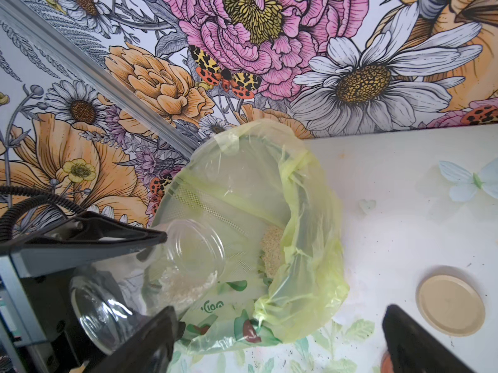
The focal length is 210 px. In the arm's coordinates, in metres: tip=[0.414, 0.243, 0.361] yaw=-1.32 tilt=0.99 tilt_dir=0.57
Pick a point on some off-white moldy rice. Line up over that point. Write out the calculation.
Off-white moldy rice: at (273, 250)
Where the gripper would land: (363, 307)
Gap right in the picture ~ -0.156 m
Gap up in the picture ~ 0.095 m
Picture right, in the arm's axes = (cos(yaw), sin(yaw)) = (cos(-1.32), sin(-1.32)) = (0.248, -0.969)
Picture up, in the arm's axes = (-sin(yaw), cos(yaw)) = (0.969, 0.248)
Move = gap right * picture right + gap up * picture up = -0.156 * (0.248, -0.969) + 0.095 * (0.969, 0.248) = (0.053, 0.175) m
New position = tip + move = (0.414, 0.243) + (0.053, 0.175) = (0.467, 0.418) m
Distance to move = sqrt(0.053**2 + 0.175**2) = 0.183 m
Lined up before moving (within 0.02 m)? 0.183 >= 0.02, so no
